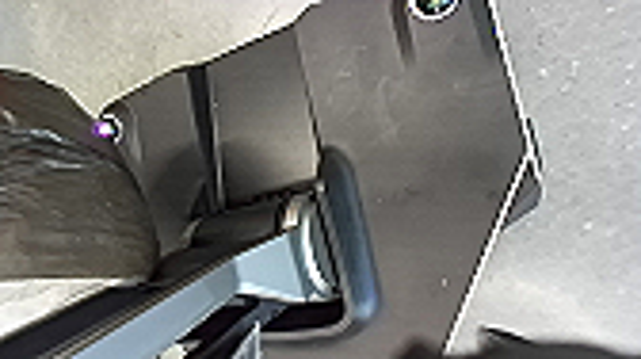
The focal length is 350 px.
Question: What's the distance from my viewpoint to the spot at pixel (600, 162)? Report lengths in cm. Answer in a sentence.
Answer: The camera sees the spot at pixel (600, 162) at a depth of 57.3cm.

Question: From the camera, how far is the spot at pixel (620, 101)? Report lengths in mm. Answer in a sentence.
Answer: The spot at pixel (620, 101) lies at roughly 555mm from the camera.

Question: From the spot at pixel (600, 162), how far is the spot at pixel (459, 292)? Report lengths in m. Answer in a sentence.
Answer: The spot at pixel (459, 292) lies at a distance from the spot at pixel (600, 162) of about 0.401m.

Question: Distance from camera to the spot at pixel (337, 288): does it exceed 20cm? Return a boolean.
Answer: true

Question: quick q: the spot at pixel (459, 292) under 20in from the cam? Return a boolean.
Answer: true

